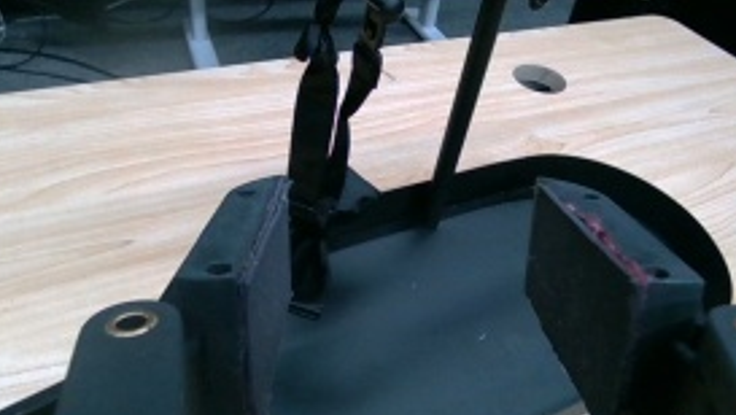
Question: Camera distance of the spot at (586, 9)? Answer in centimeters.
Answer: 150.1

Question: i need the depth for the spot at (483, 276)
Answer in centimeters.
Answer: 35.4

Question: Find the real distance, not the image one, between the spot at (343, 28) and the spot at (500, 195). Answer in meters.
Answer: 1.594

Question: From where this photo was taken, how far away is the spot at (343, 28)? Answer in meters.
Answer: 1.882

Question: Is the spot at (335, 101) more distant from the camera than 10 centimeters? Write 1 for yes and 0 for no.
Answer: 1

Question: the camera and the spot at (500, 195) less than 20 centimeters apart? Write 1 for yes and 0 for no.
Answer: 0

